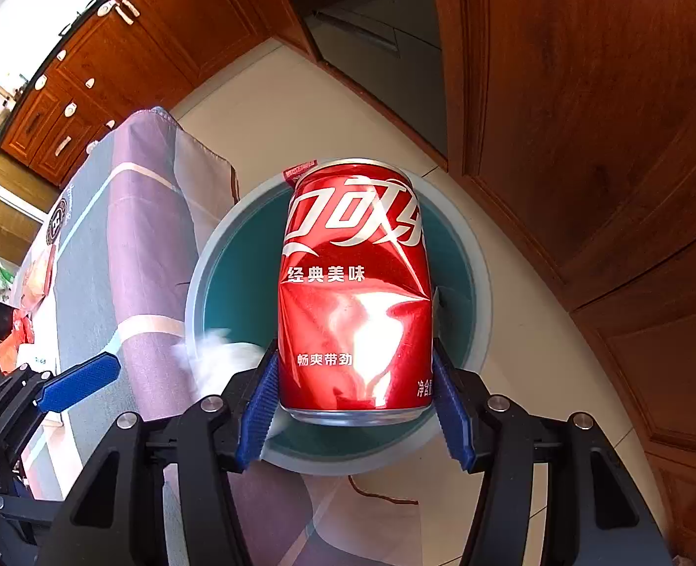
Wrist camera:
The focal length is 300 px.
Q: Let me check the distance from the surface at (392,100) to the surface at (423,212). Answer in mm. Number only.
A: 516
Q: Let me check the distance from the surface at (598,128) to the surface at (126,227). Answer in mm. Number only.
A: 449
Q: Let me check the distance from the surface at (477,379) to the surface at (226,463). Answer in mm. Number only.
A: 79
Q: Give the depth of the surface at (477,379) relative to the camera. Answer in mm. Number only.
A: 90
